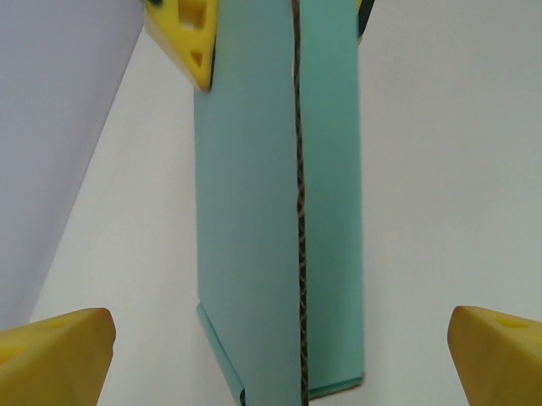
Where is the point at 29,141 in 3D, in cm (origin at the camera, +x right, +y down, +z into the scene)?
(-35.4, -9.1, 48.6)

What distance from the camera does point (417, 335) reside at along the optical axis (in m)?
0.215

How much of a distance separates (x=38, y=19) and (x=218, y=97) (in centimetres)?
53.2

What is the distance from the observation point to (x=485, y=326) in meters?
0.077

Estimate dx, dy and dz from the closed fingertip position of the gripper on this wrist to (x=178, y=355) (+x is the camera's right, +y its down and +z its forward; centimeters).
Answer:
(-8.3, 10.3, 20.4)

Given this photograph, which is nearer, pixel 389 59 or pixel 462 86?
pixel 462 86

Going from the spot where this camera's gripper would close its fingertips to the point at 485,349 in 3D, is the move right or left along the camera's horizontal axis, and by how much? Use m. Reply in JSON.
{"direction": "right", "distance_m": 0.049}

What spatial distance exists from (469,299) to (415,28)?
0.248m

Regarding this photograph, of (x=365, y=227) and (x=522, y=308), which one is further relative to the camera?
(x=365, y=227)

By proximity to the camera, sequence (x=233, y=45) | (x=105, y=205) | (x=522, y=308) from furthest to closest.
1. (x=105, y=205)
2. (x=522, y=308)
3. (x=233, y=45)

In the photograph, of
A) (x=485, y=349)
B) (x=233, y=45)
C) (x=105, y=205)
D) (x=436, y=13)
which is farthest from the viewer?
(x=105, y=205)

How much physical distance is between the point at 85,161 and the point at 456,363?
0.550m

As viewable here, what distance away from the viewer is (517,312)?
19.5cm

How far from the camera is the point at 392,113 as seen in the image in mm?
287

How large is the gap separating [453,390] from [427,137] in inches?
7.03

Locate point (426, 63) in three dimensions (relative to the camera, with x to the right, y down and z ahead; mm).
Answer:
(140, -124, 291)

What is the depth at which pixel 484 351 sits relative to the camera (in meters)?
0.078

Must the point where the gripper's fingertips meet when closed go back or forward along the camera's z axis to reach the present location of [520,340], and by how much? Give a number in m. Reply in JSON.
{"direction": "back", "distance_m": 0.024}

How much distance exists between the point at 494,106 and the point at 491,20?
0.286 feet

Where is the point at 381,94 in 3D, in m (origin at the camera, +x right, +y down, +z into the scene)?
(0.103, -0.099, 0.300)

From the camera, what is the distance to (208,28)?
5.40 inches

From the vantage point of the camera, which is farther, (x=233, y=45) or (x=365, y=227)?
(x=365, y=227)

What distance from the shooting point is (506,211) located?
217mm

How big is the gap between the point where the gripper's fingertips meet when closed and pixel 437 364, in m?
0.165

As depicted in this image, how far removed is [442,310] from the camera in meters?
0.214

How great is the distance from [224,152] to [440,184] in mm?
185

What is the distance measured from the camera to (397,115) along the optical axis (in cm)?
28.5
